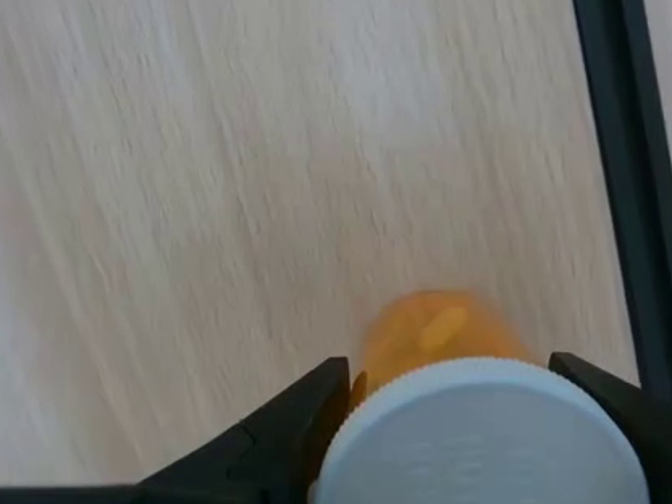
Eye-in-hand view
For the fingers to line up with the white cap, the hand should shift 0.1 centimeters right.
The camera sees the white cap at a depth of 7.0 centimeters.
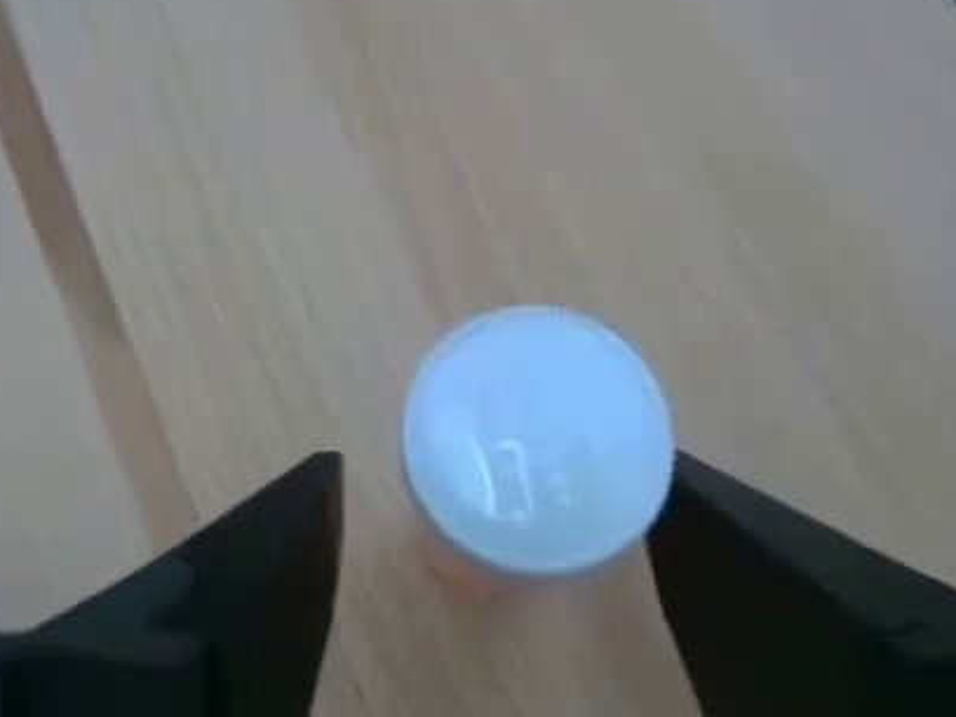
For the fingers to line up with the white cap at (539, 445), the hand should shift 0.1 centimeters right.
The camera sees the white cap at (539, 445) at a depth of 7.6 centimeters.
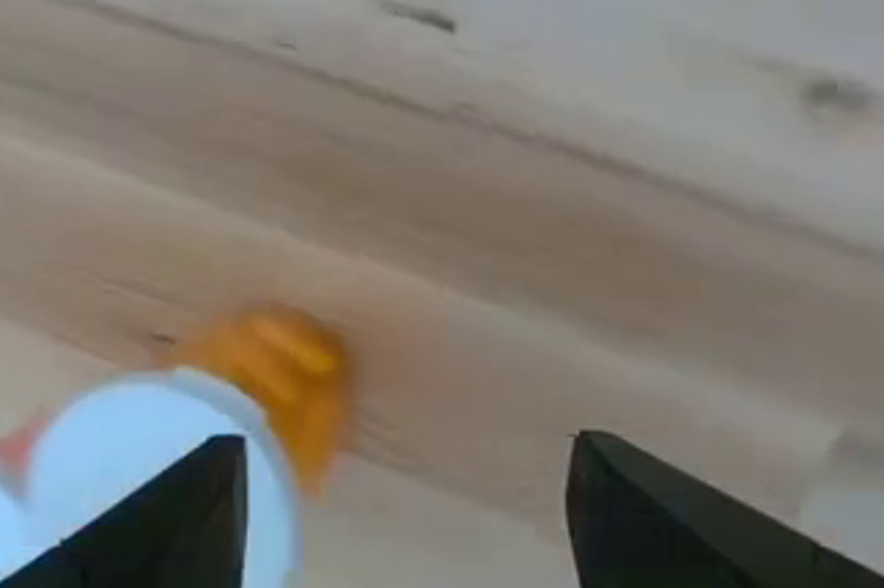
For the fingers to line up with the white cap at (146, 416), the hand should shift 3.8 centimeters left.
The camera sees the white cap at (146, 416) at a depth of 13.5 centimeters.
